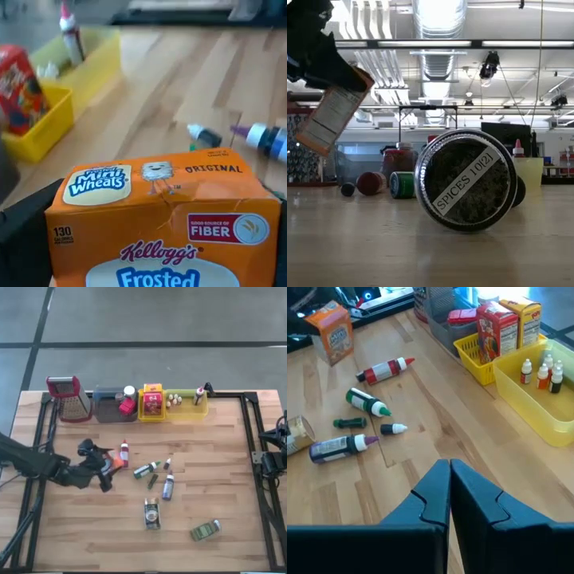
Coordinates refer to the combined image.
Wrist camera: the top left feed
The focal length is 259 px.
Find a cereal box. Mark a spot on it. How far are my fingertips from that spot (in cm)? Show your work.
Where the fingertips would meet: at (150, 191), depth ~ 11.0 cm
Cereal box: at (164, 223), depth ~ 7.6 cm
Ahead = object depth - fingertip depth = 7.6 - 11.0 = -3.4 cm
Right of the fingertips ~ 0.1 cm
Down from the fingertips ~ 0.4 cm
Straight-line distance = sqrt(ahead**2 + right**2 + down**2) = sqrt((-3.4)**2 + 0.1**2 + 0.4**2) = 3.4 cm
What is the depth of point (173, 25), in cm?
60.7
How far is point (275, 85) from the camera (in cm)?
38.7
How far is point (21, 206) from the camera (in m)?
0.078
